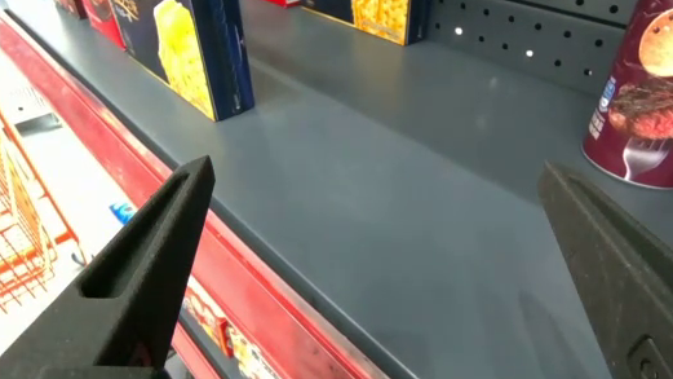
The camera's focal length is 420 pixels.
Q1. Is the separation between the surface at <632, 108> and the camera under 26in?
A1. yes

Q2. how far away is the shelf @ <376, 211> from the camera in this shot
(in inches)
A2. 10.0

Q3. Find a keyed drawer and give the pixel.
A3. no keyed drawer visible

